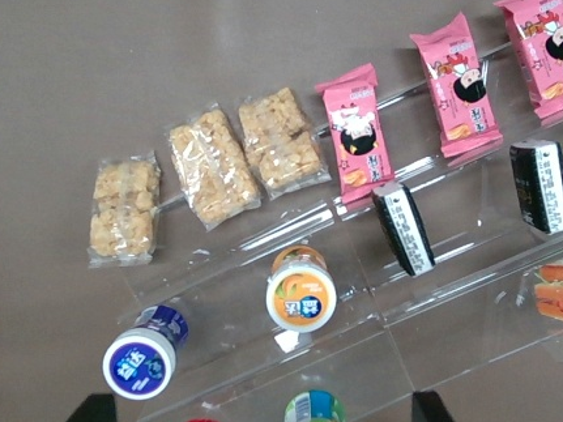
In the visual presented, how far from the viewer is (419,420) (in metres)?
0.122

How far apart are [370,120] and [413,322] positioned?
24.1 centimetres

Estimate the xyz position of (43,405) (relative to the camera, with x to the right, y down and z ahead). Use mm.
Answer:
(-279, 229, 592)

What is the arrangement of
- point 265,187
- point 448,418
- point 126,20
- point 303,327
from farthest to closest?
point 126,20
point 265,187
point 303,327
point 448,418

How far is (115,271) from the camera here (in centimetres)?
56.8

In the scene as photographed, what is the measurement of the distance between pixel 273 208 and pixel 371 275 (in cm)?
13.1

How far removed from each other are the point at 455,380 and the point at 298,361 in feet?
0.832

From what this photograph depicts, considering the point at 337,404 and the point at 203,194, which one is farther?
the point at 203,194

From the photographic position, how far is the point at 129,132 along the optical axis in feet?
1.797

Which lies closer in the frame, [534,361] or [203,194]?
[203,194]

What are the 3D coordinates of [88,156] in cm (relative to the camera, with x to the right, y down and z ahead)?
(-20.8, -5.9, 55.3)

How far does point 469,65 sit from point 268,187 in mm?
221

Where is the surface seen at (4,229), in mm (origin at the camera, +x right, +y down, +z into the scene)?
(-307, 21, 567)

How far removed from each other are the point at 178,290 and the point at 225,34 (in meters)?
0.282

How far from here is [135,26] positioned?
0.534 metres

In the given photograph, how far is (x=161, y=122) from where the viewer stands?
1.789 feet

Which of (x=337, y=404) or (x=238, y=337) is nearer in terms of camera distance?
(x=337, y=404)

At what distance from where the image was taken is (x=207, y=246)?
1.839 ft

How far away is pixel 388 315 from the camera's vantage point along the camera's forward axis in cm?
56.5

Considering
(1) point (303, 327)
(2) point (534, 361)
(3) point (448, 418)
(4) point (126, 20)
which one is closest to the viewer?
(3) point (448, 418)

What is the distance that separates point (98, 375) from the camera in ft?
1.919

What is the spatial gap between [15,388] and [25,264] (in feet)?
0.495

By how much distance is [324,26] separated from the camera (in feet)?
1.728
